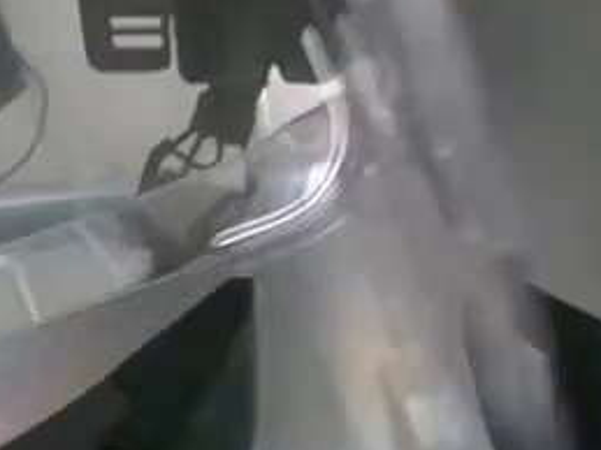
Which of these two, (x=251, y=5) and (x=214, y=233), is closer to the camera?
(x=251, y=5)

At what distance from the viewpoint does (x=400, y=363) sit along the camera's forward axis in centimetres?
20.9

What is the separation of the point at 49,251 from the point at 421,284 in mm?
97

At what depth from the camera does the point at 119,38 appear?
172mm

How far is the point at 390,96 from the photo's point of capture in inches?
6.91

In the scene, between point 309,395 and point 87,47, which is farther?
point 309,395

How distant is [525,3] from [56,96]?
11.0cm

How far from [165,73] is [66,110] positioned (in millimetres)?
26

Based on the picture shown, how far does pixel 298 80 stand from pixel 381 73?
0.77 inches

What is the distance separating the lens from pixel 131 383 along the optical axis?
73 mm

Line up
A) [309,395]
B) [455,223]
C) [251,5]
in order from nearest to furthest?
[251,5]
[455,223]
[309,395]

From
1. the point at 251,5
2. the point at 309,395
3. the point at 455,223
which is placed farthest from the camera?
the point at 309,395

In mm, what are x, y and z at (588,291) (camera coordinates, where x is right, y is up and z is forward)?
(74, -17, 195)

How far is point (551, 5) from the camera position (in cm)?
16.2

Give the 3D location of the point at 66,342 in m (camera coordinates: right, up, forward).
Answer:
(-0.063, -0.031, 0.204)

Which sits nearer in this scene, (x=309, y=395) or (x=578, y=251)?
(x=578, y=251)

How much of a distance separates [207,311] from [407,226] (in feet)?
0.342

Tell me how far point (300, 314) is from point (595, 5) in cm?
10.4

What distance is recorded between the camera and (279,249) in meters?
0.192

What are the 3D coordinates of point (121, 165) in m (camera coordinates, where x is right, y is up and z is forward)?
(-0.044, 0.015, 0.186)

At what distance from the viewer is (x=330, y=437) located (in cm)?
22.0

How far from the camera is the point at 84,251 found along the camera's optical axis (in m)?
0.195

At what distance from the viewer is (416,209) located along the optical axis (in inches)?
7.39
